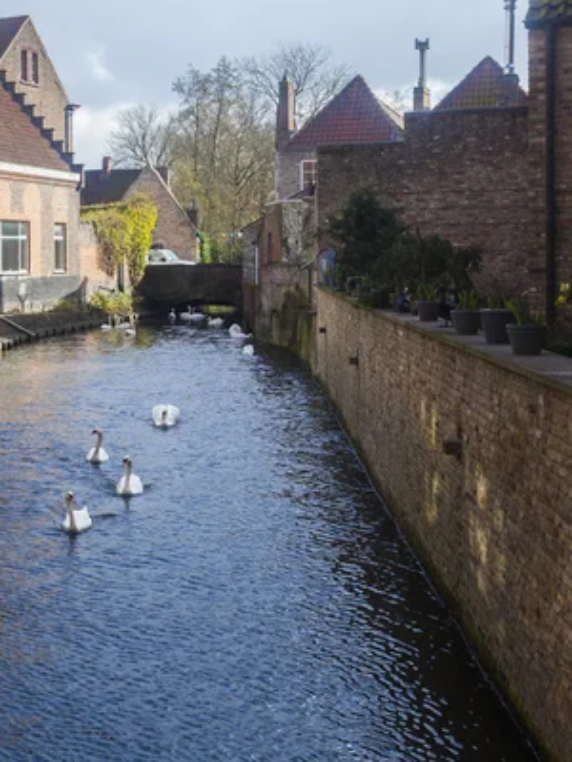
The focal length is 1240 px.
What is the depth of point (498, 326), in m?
10.105
